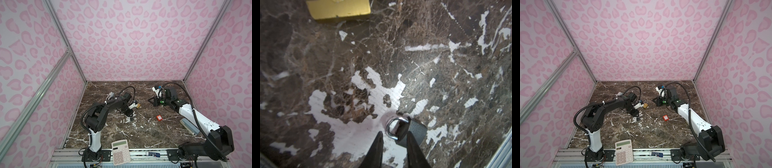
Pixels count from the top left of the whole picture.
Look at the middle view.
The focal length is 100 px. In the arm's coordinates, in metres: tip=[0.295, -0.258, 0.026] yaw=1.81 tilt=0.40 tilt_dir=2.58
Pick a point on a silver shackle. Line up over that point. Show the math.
Silver shackle: pixel (391, 130)
Where the gripper would land: (389, 126)
Error right in the image ≈ 0.002 m
Error up in the image ≈ -0.007 m
Image right, in the arm's axes = (cos(yaw), sin(yaw)) = (cos(1.81), sin(1.81)) = (-0.237, 0.972)
Image up, in the arm's axes = (-sin(yaw), cos(yaw)) = (-0.972, -0.237)
Move = error right * image right + error up * image up = 0.002 * (-0.237, 0.972) + (-0.007) * (-0.972, -0.237) = (0.006, 0.004) m
Goal = tip + move = (0.295, -0.258) + (0.006, 0.004) = (0.301, -0.254) m
Length of the move = sqrt(0.006^2 + 0.004^2) = 0.007 m
Already lined up (within 0.02 m)? 0.007 < 0.02, so yes
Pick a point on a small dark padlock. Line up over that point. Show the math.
Small dark padlock: pixel (417, 130)
Where the gripper would land: (389, 126)
Error right in the image ≈ 0.031 m
Error up in the image ≈ -0.004 m
Image right, in the arm's axes = (cos(yaw), sin(yaw)) = (cos(1.81), sin(1.81)) = (-0.237, 0.972)
Image up, in the arm's axes = (-sin(yaw), cos(yaw)) = (-0.972, -0.237)
Move = error right * image right + error up * image up = 0.031 * (-0.237, 0.972) + (-0.004) * (-0.972, -0.237) = (-0.003, 0.031) m
Goal = tip + move = (0.295, -0.258) + (-0.003, 0.031) = (0.292, -0.227) m
Length of the move = sqrt((-0.003)^2 + 0.031^2) = 0.031 m
Already lined up (within 0.02 m)? 0.031 >= 0.02, so no
